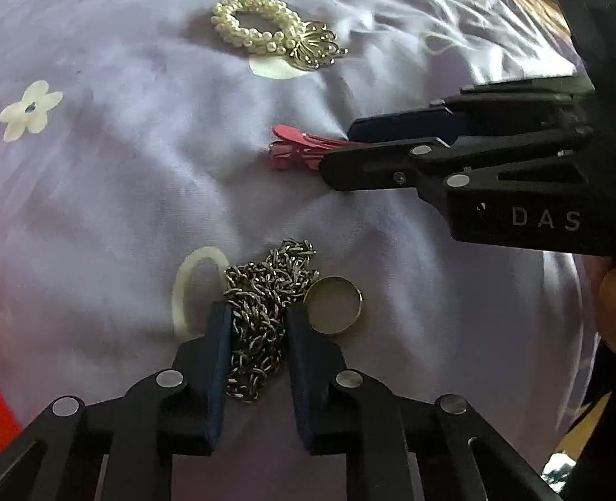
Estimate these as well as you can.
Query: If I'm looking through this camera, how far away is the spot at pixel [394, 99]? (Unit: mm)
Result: 182
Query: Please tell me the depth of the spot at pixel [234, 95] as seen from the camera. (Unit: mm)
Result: 163
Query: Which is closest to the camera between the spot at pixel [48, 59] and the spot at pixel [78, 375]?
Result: spot at pixel [78, 375]
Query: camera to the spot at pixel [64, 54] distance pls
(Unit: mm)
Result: 147
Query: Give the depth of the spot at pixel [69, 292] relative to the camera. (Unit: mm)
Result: 109
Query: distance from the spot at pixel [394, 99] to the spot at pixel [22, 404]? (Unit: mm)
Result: 234
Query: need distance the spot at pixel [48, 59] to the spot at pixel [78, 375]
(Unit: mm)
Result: 186
